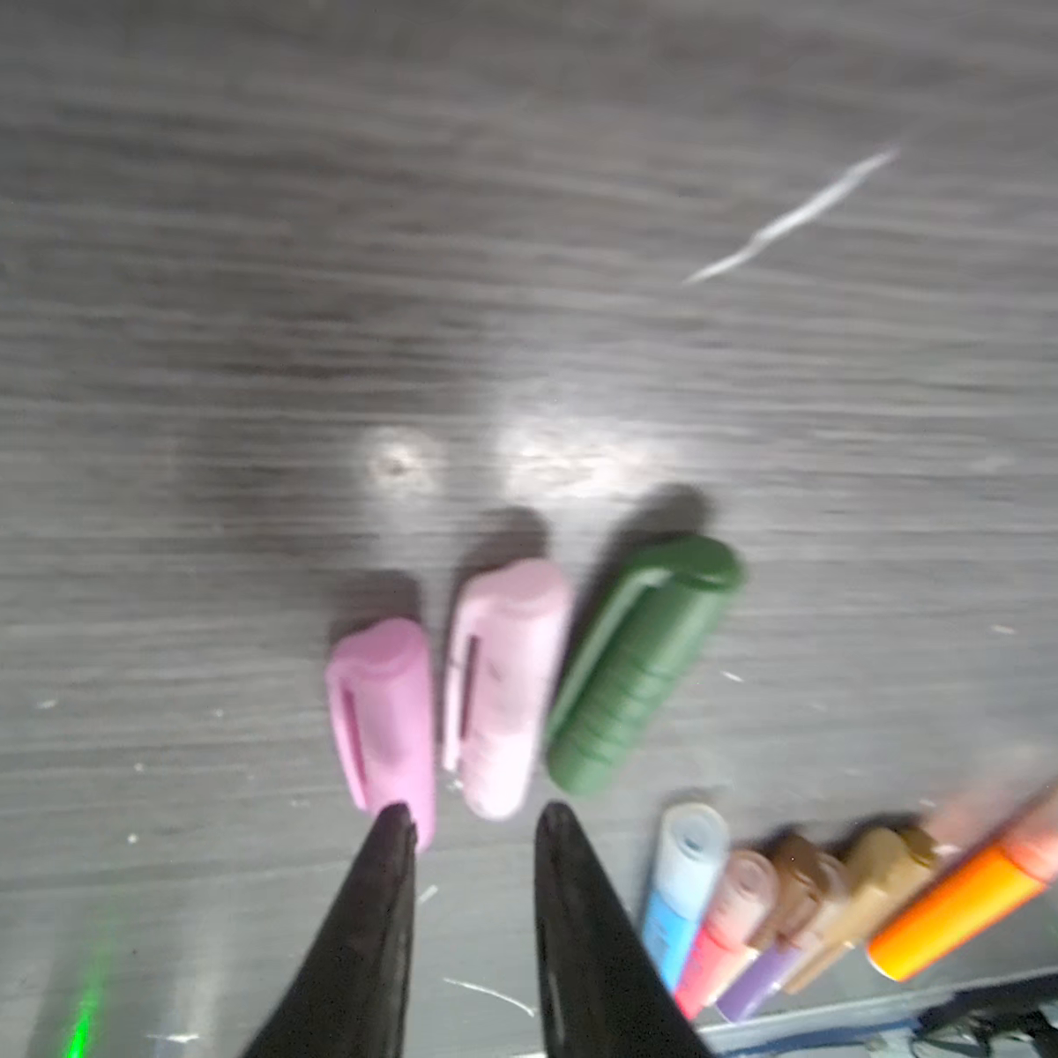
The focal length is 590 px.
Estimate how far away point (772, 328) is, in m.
0.077
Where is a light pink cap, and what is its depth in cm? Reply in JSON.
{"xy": [501, 686], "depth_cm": 9.5}
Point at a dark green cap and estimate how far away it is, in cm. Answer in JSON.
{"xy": [637, 659], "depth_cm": 9.8}
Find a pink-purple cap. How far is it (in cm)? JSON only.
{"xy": [386, 724], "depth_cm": 9.8}
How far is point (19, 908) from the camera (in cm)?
13.9
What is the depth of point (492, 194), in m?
0.063
